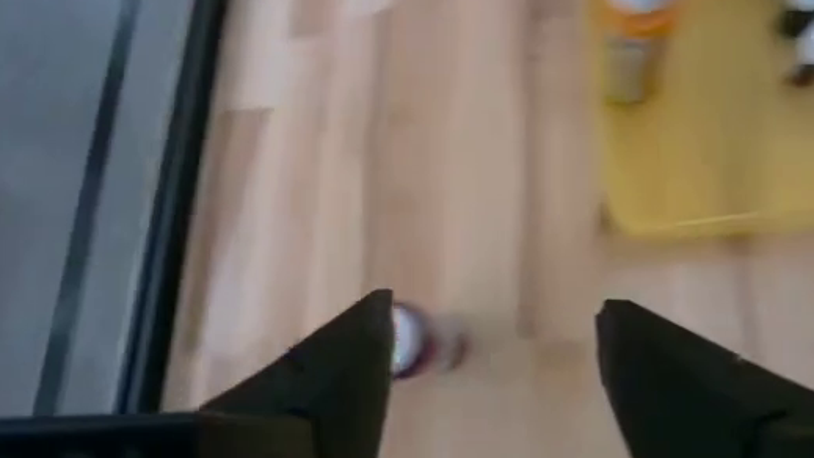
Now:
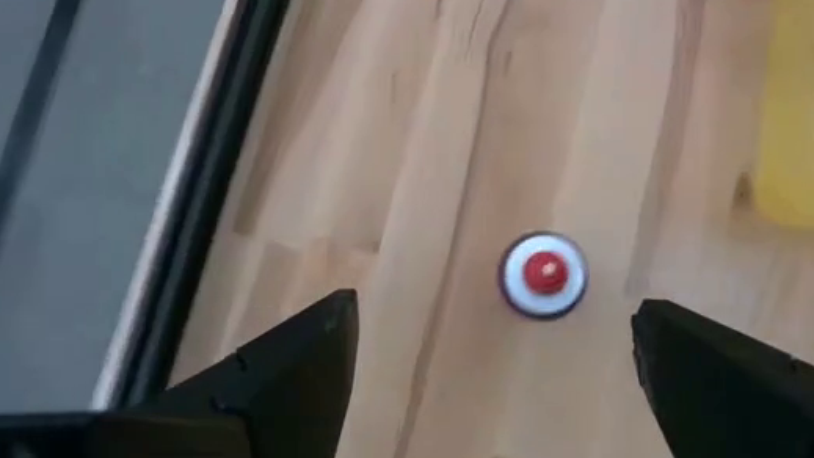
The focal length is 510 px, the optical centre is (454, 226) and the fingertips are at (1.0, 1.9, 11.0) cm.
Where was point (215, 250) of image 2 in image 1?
[171, 367]
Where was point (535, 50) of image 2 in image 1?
[403, 142]
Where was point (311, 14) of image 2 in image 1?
[222, 155]
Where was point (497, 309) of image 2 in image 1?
[409, 373]
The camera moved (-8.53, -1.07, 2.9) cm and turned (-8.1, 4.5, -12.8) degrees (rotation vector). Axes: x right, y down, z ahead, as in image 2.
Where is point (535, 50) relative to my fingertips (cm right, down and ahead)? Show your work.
In image 1: (403, 142)
Lens distortion: small
Without the rotation = (403, 142) rotated by (8.1, -4.5, 12.8) degrees = (389, 51)
Shift in x = 389 − 535 = -146 px
Pixels from centre = 389 − 454 = -65 px
Depth = (focal length × move right − pixels from centre × move ahead) ÷ shift = (510 × (-8.53) − (-65) × 2.9) ÷ (-146) = (-4350.3 − (-188.5)) ÷ (-146) = -4161.8 ÷ (-146) = 28.5 cm
Right of the camera = (x − centre x) × depth ÷ focal length = (535 − 454) × 28.5 ÷ 510 = 4.5 cm
Down from the camera = (y − centre y) × depth ÷ focal length = (50 − 226) × 28.5 ÷ 510 = -9.8 cm
From the fingertips = (right, down, depth) − fingertips = (4.5, -9.8, 28.5) − (1.0, 1.9, 11.0) = (3.5, -11.7, 17.5) cm
Would the fingertips close on that exact spot? no
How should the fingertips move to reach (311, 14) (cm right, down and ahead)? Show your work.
In image 1: (222, 155)
Lens distortion: small
Without the rotation = (222, 155) rotated by (8.1, -4.5, 12.8) degrees = (194, 17)
Shift in x = 194 − 311 = -117 px
Pixels from centre = 194 − 454 = -260 px
Depth = (focal length × move right − pixels from centre × move ahead) ÷ shift = (510 × (-8.53) − (-260) × 2.9) ÷ (-117) = (-4350.3 − (-754)) ÷ (-117) = -3596.3 ÷ (-117) = 30.7 cm
Right of the camera = (x − centre x) × depth ÷ focal length = (311 − 454) × 30.7 ÷ 510 = -8.6 cm
Down from the camera = (y − centre y) × depth ÷ focal length = (14 − 226) × 30.7 ÷ 510 = -12.8 cm
From the fingertips = (right, down, depth) − fingertips = (-8.6, -12.8, 30.7) − (1.0, 1.9, 11.0) = (-9.6, -14.7, 19.7) cm
Would the fingertips close on that exact spot? no
